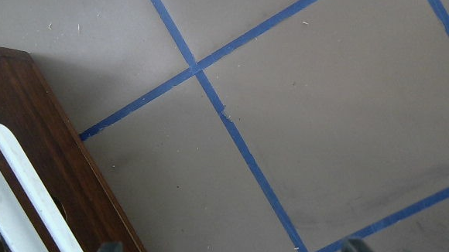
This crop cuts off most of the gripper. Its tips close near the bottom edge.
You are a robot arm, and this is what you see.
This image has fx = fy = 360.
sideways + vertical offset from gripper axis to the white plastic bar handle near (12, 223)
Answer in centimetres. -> Go 15.2 cm left and 2.9 cm down.
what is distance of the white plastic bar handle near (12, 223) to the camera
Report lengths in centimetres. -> 26.2 cm or so.
